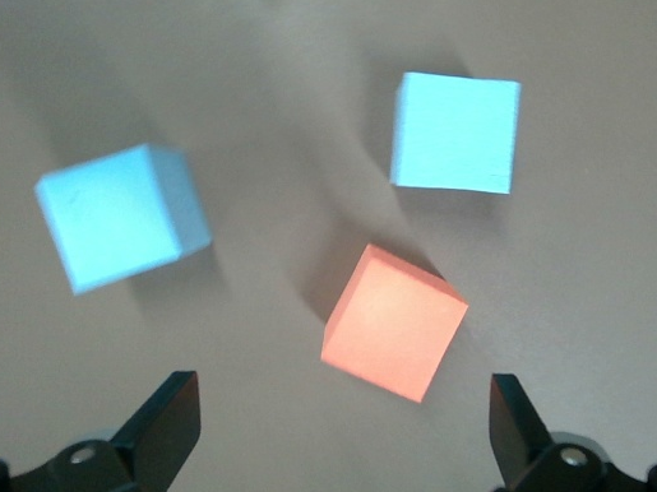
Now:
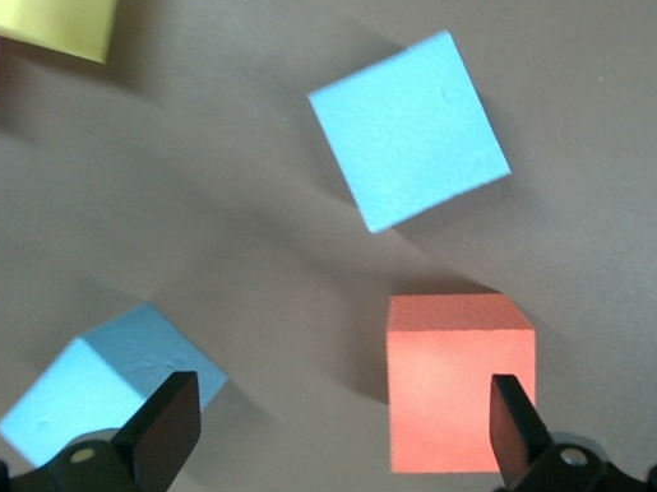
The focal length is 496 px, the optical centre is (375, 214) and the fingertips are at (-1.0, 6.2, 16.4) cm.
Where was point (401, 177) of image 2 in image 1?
[439, 159]
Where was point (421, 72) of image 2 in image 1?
[487, 99]
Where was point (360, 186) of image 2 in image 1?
[409, 150]
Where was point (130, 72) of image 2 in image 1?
out of view
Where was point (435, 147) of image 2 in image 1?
[471, 152]
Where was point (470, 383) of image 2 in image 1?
[409, 323]
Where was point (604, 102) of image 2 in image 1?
[581, 187]
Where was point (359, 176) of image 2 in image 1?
[412, 143]
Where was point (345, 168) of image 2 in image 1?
[404, 133]
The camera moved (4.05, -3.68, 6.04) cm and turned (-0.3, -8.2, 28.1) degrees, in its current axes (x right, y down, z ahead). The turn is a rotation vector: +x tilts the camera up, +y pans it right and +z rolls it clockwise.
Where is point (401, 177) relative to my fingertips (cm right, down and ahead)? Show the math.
Same point in image 1: (439, 159)
Lens distortion: small
Corrected for the turn = (439, 159) rotated by (0.3, 8.2, -28.1) degrees = (475, 113)
Shift in x = 475 - 401 = 74 px
Pixels from centre = 475 - 375 = 100 px
Depth = (focal length * move right - pixels from centre * move ahead) / shift = (496 * 4.05 - 100 * 6.04) / 74 = (2008.8 - 604) / 74 = 1404.8 / 74 = 19.0 cm
Right of the camera = (x - centre x) * depth / focal length = (401 - 375) * 19.0 / 496 = 1.0 cm
Down from the camera = (y - centre y) * depth / focal length = (177 - 214) * 19.0 / 496 = -1.4 cm
Offset = (right, down, depth) - fingertips = (1.0, -1.4, 19.0) - (-1.0, 6.2, 16.4) = (2.0, -7.6, 2.6) cm
Would closing now pinch that exact spot? no
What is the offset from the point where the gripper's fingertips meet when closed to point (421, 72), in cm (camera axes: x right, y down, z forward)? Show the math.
Same point in image 1: (487, 99)
Lens distortion: small
Corrected for the turn = (487, 99) rotated by (0.3, 8.2, -28.1) degrees = (490, 34)
Shift in x = 490 - 421 = 69 px
Pixels from centre = 490 - 375 = 115 px
Depth = (focal length * move right - pixels from centre * move ahead) / shift = (496 * 4.05 - 115 * 6.04) / 69 = (2008.8 - 694.6) / 69 = 1314.2 / 69 = 19.0 cm
Right of the camera = (x - centre x) * depth / focal length = (421 - 375) * 19.0 / 496 = 1.8 cm
Down from the camera = (y - centre y) * depth / focal length = (72 - 214) * 19.0 / 496 = -5.4 cm
Offset = (right, down, depth) - fingertips = (1.8, -5.4, 19.0) - (-1.0, 6.2, 16.4) = (2.8, -11.6, 2.6) cm
Would closing now pinch that exact spot? no
